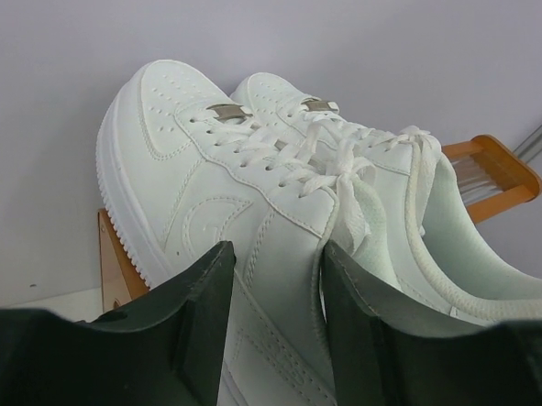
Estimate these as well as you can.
If the rubber sole at pixel 127,216 were pushed to the right in the image, would it end up nearer the photo's centre? Answer: yes
Is a leftward sweep from the image centre the one that risks meeting the white sneaker at pixel 467,279? Answer: no
Which direction, right or left, would the white sneaker at pixel 467,279 need to go to end up on the other side of the small metal tag at pixel 226,112 as seen by the camera? Answer: left
To place a cup beside the small metal tag at pixel 226,112 on the side away from the rubber sole at pixel 127,216, should it go right or left of the small metal tag at pixel 226,112 in the image? Answer: right
